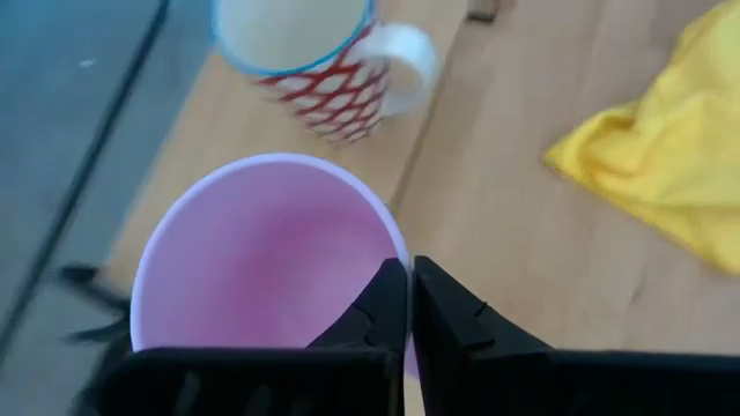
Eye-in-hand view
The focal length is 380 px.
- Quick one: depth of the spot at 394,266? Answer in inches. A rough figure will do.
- 4 in
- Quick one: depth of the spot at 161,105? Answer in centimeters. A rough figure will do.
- 152 cm
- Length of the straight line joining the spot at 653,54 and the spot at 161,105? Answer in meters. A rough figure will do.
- 1.64 m
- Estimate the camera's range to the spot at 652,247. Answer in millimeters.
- 352 mm
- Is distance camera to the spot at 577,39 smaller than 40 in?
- Yes
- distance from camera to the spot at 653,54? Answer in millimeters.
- 391 mm
